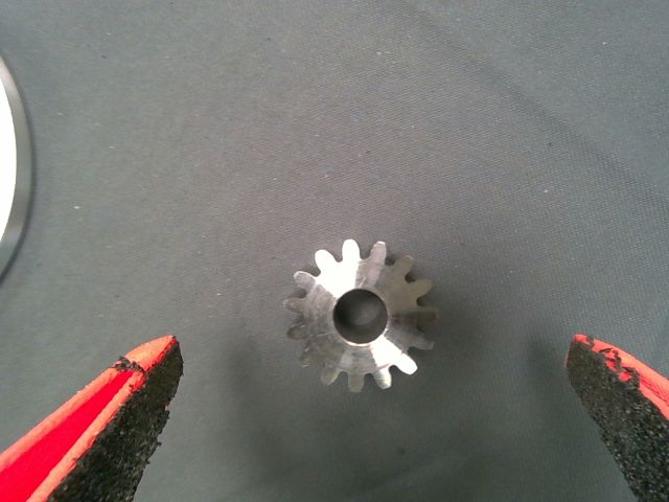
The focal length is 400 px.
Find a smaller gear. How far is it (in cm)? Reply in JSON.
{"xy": [360, 315], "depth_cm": 12.1}
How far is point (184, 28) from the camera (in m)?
0.13
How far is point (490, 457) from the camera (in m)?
0.13
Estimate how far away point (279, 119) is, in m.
0.13
